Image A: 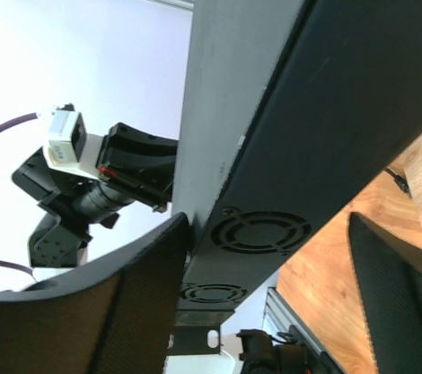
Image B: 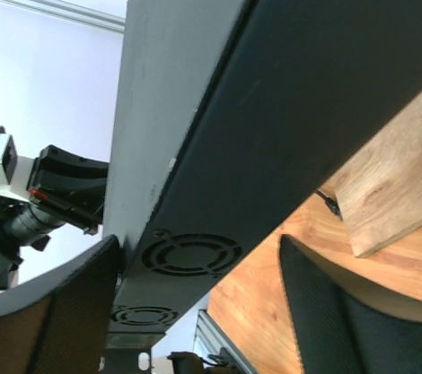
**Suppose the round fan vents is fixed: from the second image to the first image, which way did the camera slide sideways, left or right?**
left

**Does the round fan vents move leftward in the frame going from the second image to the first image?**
no

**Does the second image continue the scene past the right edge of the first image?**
yes

